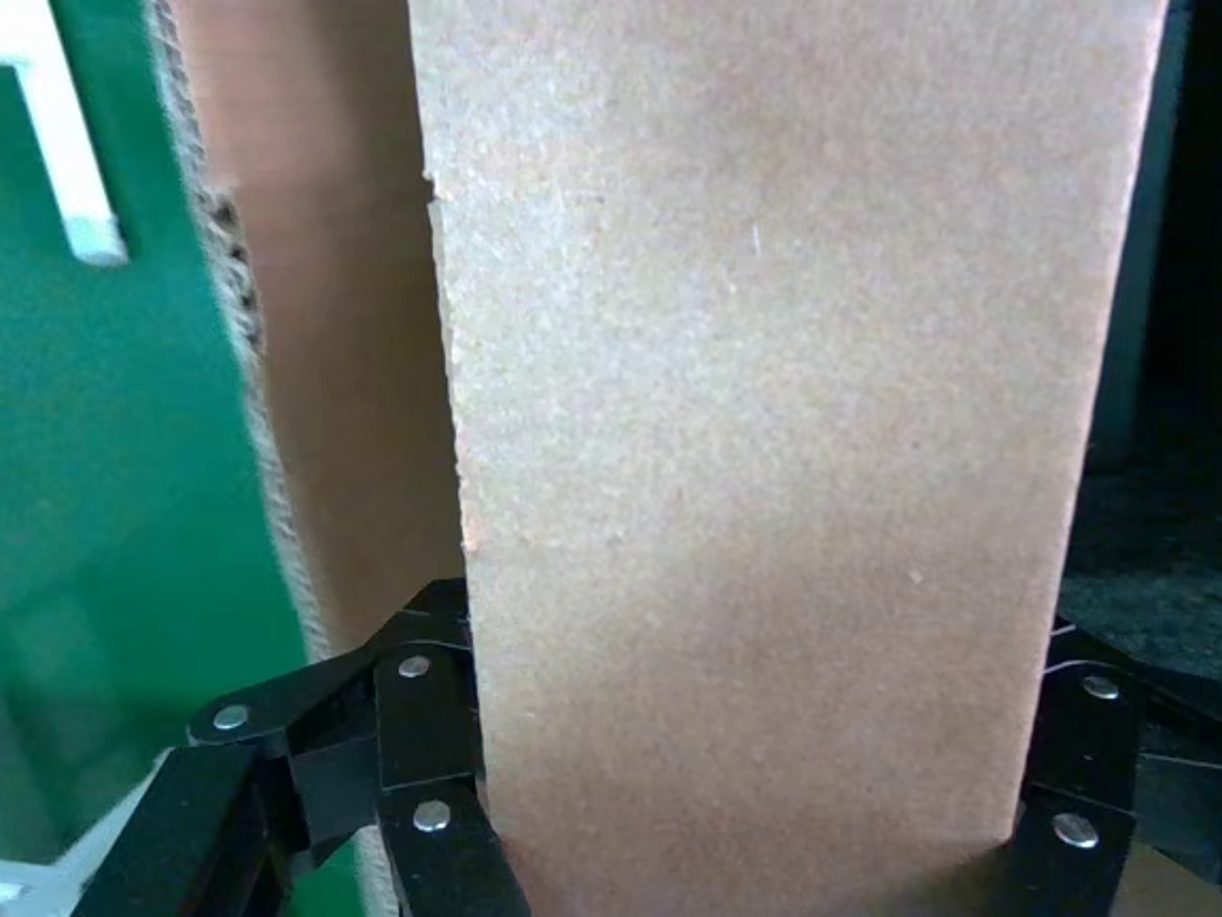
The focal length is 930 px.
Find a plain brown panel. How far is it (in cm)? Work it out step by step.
Location: (758, 468)
Endpoints: (461, 475), (1078, 475)
Size in the image = 1078 - 461 = 617 px
Real size ≈ 5.6 cm
Depth = focal length * real size / size in the image = 930 * 5.6 / 617 = 8.4 cm
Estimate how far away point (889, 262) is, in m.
0.077
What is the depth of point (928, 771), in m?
0.094
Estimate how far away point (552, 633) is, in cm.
9.2
